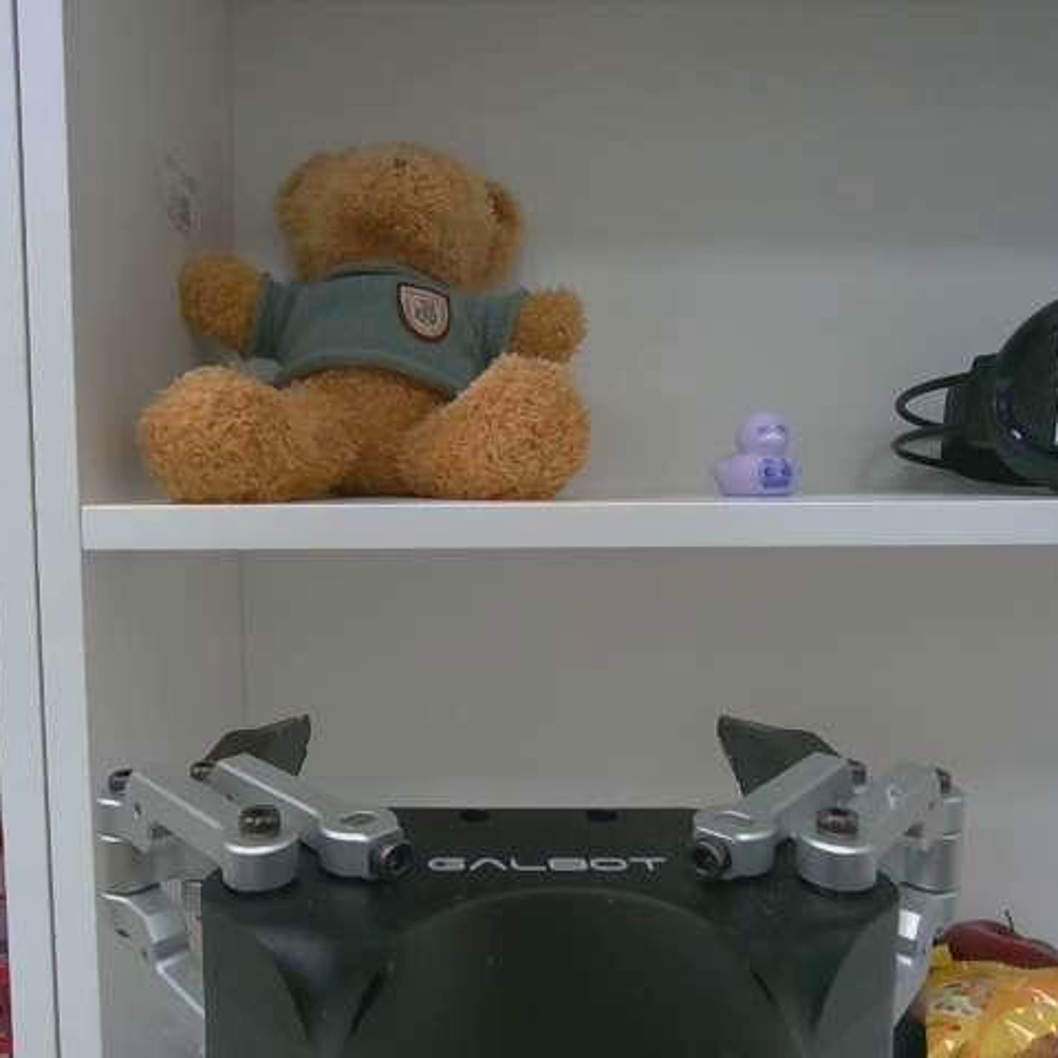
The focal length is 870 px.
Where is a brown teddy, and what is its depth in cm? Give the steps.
Pixel: (424, 384)
Edge pixels: (189, 324), (582, 320)
Span in pixels = √((582 - 189)² + (324 - 320)²) = 393 px
True span ≈ 21.9 cm
Depth = focal length · true span / span in pixels = 870 · 21.9 / 393 = 48.5 cm
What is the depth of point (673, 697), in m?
0.601
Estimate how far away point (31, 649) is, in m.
0.357
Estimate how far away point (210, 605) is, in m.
0.526
